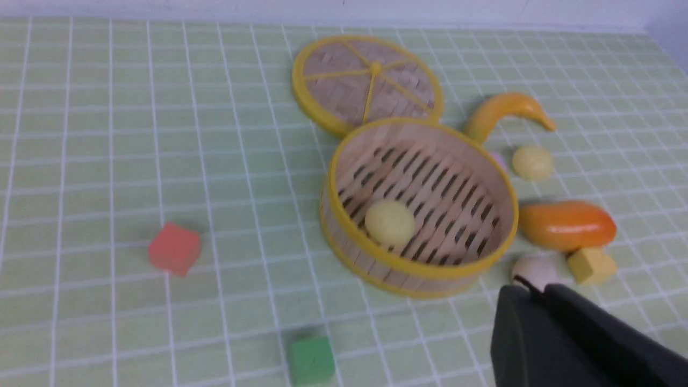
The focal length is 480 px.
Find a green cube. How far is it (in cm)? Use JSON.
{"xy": [312, 359], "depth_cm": 43.3}
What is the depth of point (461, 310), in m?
0.533
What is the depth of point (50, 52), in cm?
61.9
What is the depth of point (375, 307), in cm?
51.3
